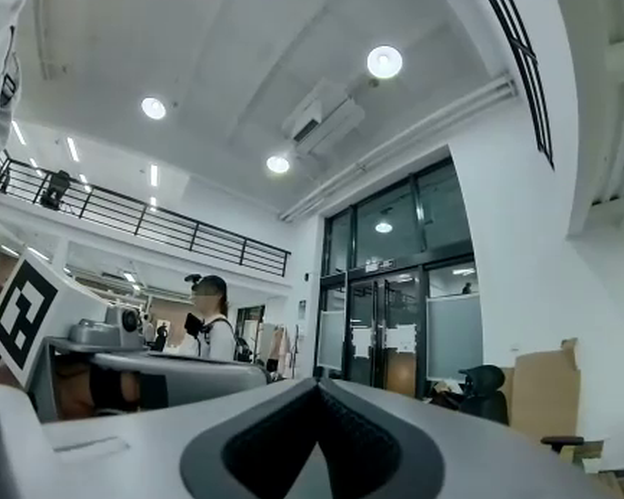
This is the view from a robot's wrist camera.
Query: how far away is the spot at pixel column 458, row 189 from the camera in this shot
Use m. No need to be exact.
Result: The depth of the spot at pixel column 458, row 189 is 3.34 m.
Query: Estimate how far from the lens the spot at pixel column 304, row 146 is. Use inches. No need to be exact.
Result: The camera sees the spot at pixel column 304, row 146 at a depth of 188 in.
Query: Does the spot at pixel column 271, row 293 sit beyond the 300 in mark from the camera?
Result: no
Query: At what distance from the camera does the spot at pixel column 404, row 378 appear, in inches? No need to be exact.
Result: From the viewpoint of this photo, the spot at pixel column 404, row 378 is 117 in away.
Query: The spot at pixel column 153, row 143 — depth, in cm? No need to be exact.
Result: The spot at pixel column 153, row 143 appears at a camera distance of 465 cm.
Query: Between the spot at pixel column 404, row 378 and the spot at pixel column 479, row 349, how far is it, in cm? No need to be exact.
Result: The distance of the spot at pixel column 479, row 349 from the spot at pixel column 404, row 378 is about 129 cm.
